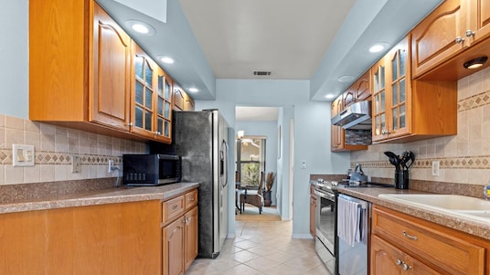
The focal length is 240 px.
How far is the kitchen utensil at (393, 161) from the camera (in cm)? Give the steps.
Edges: (387, 151), (399, 169)
Physical size ≈ 20.4 cm
Apparent size = √((399 − 387)² + (169 − 151)²) = 22 px
Depth = focal length × physical size / apparent size = 240 × 20.4 / 22 = 222.5 cm
